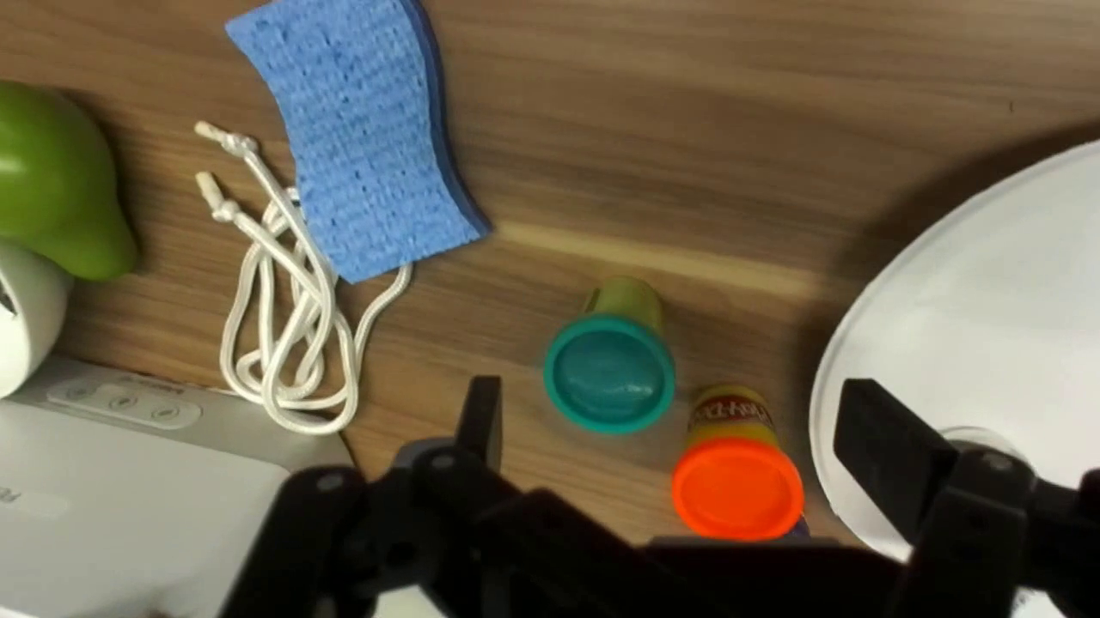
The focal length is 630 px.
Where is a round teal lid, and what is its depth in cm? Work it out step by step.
Location: (608, 374)
Endpoints: (547, 353), (673, 395)
Size in pixels = √((673 - 547)² + (395 - 353)²) = 133 px
True size ≈ 5.0 cm
Depth = focal length × true size / size in pixels = 630 × 5.0 / 133 = 23.7 cm
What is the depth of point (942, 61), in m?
0.217
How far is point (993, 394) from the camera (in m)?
0.265
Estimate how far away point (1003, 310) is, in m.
0.249
